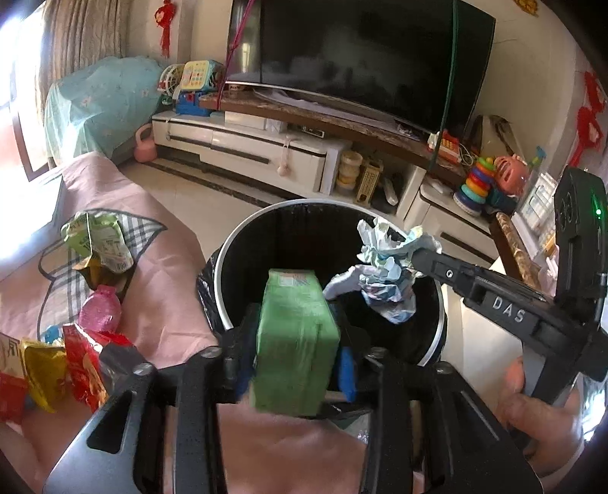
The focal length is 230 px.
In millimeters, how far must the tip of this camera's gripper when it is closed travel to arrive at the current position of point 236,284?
79

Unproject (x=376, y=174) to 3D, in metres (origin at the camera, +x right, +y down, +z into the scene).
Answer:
(0.350, -0.318, 0.908)

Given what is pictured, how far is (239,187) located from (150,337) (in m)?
1.101

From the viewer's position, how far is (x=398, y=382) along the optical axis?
0.198ft

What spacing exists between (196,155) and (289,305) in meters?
1.348

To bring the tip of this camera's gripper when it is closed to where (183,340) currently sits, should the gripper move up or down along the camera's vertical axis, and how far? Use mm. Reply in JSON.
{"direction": "down", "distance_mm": 31}

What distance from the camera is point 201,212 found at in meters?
1.015

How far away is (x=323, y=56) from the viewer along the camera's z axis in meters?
0.776

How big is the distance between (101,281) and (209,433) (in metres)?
0.193

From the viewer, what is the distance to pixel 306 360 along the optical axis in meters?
0.085

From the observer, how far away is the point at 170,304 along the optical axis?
0.165 m

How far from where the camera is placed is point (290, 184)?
103.5 cm

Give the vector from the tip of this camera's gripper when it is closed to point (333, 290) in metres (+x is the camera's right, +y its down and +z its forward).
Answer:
(0.031, -0.004, 0.044)

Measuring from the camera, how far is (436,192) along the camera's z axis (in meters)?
0.804

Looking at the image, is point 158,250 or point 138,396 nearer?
point 138,396

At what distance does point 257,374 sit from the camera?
0.284ft

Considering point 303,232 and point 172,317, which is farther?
point 303,232

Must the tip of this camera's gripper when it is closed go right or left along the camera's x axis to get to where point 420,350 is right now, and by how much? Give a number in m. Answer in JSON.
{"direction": "right", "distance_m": 0.105}

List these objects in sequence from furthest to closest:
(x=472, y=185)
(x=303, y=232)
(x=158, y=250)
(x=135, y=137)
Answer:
(x=135, y=137)
(x=472, y=185)
(x=303, y=232)
(x=158, y=250)

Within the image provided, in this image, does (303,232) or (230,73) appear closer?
(303,232)

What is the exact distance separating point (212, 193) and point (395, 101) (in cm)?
97.3

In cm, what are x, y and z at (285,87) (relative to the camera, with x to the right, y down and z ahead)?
(-3.7, -79.2, 94.5)

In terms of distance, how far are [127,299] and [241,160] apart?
40.30 inches

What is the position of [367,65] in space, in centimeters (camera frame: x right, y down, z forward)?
(31.8, -78.3, 72.8)

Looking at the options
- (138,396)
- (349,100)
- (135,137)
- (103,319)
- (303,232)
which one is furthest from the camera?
(135,137)

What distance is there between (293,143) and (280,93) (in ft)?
1.087

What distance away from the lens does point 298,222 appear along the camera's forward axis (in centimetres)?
25.9
